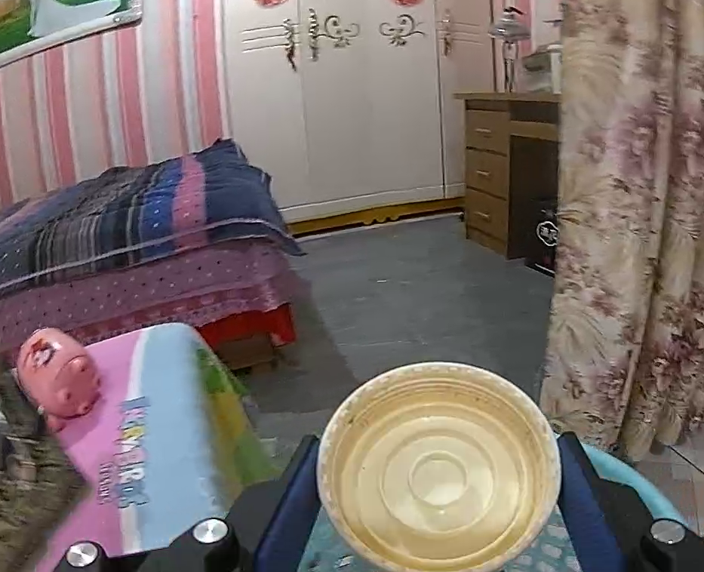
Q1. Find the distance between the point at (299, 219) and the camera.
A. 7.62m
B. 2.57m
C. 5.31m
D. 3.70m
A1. B.

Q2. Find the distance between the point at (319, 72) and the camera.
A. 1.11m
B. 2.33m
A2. B.

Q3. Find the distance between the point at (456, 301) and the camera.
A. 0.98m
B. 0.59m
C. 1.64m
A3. C.

